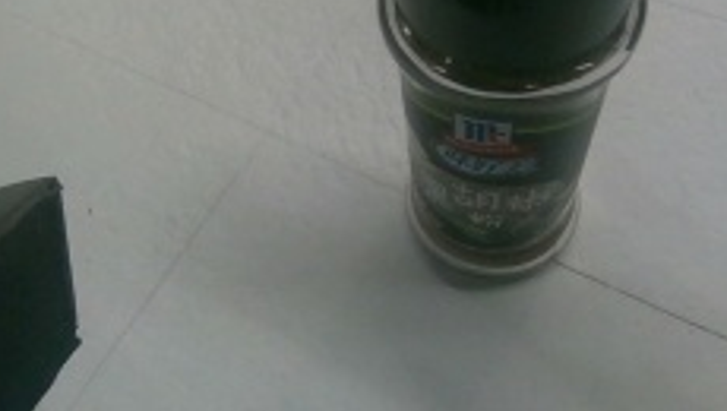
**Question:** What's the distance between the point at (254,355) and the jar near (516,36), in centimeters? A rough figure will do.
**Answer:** Approximately 11cm.

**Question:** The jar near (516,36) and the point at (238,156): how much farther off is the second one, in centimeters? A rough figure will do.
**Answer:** Approximately 10cm.

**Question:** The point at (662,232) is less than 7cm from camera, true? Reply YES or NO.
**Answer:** NO.

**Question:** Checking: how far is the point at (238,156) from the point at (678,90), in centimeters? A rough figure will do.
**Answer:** Approximately 13cm.

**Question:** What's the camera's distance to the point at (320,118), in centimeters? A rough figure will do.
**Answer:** Approximately 20cm.

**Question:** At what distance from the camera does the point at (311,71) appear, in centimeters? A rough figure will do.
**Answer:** Approximately 21cm.

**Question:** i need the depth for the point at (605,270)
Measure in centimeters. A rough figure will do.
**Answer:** Approximately 17cm.

